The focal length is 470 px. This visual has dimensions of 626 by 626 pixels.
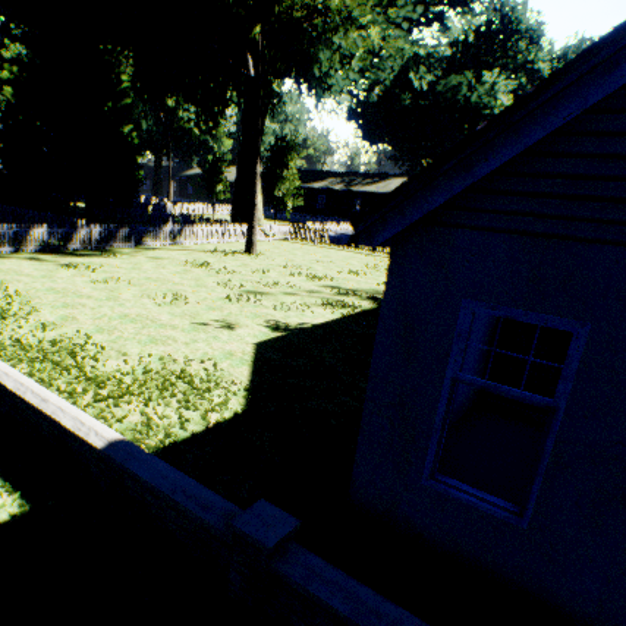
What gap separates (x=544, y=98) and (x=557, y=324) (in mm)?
1809

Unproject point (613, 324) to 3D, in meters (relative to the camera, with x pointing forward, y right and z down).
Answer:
(4.15, 2.39, 0.12)

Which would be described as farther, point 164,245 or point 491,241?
point 164,245

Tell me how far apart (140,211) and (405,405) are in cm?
4090

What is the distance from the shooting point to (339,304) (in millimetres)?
17003

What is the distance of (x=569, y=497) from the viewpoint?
448cm

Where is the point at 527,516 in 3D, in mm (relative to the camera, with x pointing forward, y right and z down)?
(4680, 2015, 1974)

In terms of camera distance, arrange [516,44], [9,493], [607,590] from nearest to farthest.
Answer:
[607,590]
[9,493]
[516,44]

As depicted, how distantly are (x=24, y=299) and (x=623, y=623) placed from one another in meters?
14.7

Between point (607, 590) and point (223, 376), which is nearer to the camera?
point (607, 590)

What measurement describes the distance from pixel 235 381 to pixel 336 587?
599cm

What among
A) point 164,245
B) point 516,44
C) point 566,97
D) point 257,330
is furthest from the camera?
point 516,44

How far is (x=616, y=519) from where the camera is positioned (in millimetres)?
4312

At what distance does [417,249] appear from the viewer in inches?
194

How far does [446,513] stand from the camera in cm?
512

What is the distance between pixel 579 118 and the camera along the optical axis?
13.5 ft

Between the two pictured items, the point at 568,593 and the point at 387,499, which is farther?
the point at 387,499

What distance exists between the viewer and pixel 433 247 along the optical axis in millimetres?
4828

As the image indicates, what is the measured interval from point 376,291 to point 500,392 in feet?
52.2

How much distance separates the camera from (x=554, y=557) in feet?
15.1

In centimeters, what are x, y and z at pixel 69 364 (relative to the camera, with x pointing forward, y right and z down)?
(885, -493, 104)

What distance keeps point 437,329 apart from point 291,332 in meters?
8.42

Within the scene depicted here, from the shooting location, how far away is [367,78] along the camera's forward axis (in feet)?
119
